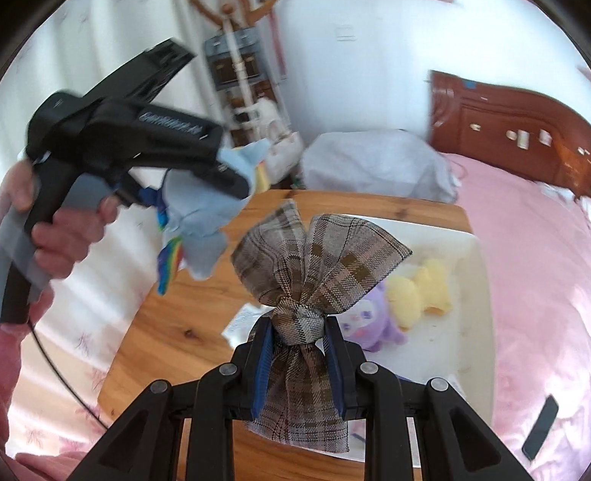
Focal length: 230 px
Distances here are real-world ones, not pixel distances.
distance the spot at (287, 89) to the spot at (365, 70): 15.3 inches
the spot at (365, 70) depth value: 31.8 inches
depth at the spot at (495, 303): 14.7 inches
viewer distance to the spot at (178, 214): 7.0 inches
